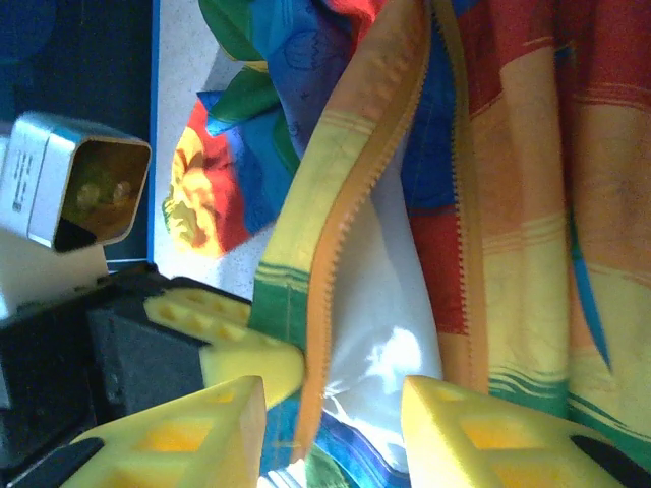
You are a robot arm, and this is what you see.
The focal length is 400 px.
> ok so the spot at column 350, row 194 and the spot at column 245, row 314, which one is further away from the camera in this shot
spot at column 245, row 314
> Depth of the spot at column 90, row 156 from the viewer in millimetres? Digits only.
133
> If you measured straight from the spot at column 527, row 113 to the spot at column 568, row 115 with a ruler, what would you get in millimetres? Digits only.
15
> As seen in the photo, which lies farther from the camera: the spot at column 568, row 115 or the spot at column 18, row 88?
spot at column 18, row 88
> Can you tell how far the spot at column 525, row 308 is from the camera in millimetres? Digits only.
155
> Could you work out the distance between the spot at column 18, row 88 and the spot at column 90, row 156 in millimetres? Digits only.
561
> How far is the spot at column 245, row 314 located from the spot at column 350, row 194 in millimetres? Digits only.
69
> How far does the spot at column 527, row 113 lie from the point of view of this shot in millimetres? Digits only.
144
